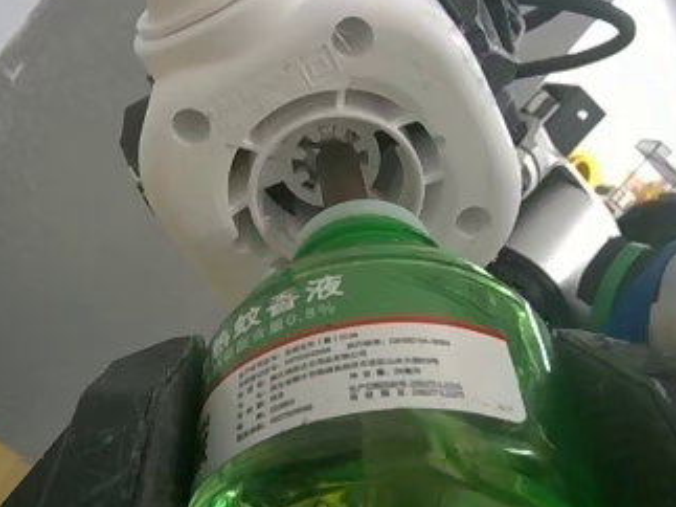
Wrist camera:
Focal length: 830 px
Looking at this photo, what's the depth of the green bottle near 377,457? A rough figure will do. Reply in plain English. About 74 millimeters from the camera.
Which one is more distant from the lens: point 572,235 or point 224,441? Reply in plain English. The more distant is point 572,235.
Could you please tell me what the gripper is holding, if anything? The gripper is holding a green, see-through bottle with a printed label.
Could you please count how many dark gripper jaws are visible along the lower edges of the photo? There are two dark gripper jaws visible, one on each side.
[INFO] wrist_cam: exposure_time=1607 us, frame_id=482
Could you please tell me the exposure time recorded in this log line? The recorded exposure time is 1607 us.
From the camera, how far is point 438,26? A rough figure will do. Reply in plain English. Its depth is about 118 millimeters.
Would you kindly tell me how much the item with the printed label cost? I'm sorry, but the photo can't tell me what it cost.
